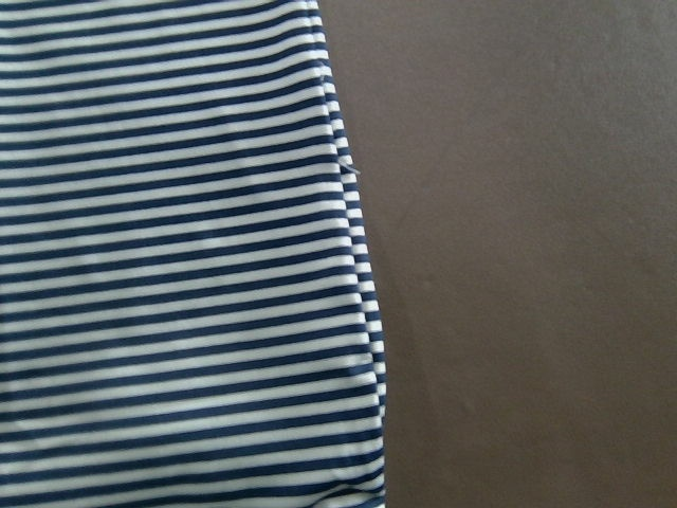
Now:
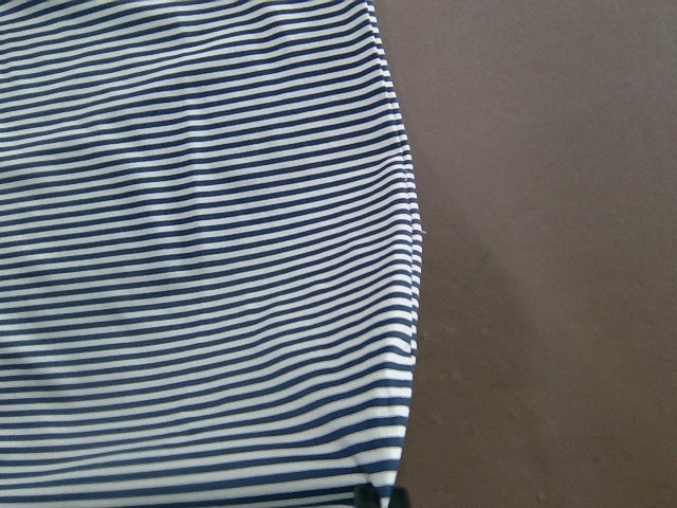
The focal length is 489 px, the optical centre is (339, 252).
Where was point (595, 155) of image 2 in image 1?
[577, 38]
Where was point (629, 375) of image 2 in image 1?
[622, 342]
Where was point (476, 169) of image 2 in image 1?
[417, 52]
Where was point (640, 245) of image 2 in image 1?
[636, 162]
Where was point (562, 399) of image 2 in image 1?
[532, 378]
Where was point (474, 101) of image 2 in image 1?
out of view
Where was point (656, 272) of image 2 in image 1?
[656, 200]
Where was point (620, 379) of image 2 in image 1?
[610, 348]
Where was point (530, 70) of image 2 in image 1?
out of view
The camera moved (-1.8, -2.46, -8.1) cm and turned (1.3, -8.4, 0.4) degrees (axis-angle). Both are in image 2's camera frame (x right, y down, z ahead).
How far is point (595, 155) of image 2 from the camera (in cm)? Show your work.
In image 1: (577, 38)
Lens distortion: small
Corrected for the turn = (577, 38) rotated by (-1.3, 8.4, -0.4) degrees = (668, 31)
Disparity in y = 31 − 155 = -124 px
Pixels from centre = 31 − 252 = -221 px
Depth = (focal length × move down − pixels from centre × move ahead) ÷ disparity = (489 × (-2.46) − (-221) × (-8.1)) ÷ (-124) = (-1202.94 − 1790.1) ÷ (-124) = -2993.04 ÷ (-124) = 24.1 cm
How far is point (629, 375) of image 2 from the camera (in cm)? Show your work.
In image 1: (622, 342)
Lens distortion: small
Corrected for the turn = (622, 342) rotated by (-1.3, 8.4, -0.4) degrees = (730, 361)
Disparity in x = 730 − 629 = 101 px
Pixels from centre = 730 − 339 = 391 px
Depth = (focal length × move right − pixels from centre × move ahead) ÷ disparity = (489 × (-1.8) − 391 × (-8.1)) ÷ 101 = (-880.2 − (-3167.1)) ÷ 101 = 2286.9 ÷ 101 = 22.6 cm
